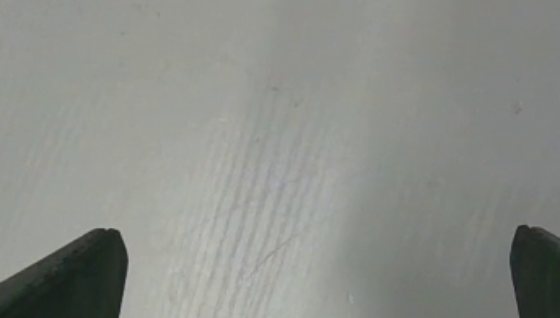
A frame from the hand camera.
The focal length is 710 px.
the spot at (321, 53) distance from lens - 22.7 centimetres
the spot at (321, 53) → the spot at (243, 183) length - 4.9 centimetres
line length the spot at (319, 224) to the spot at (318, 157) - 2.1 centimetres
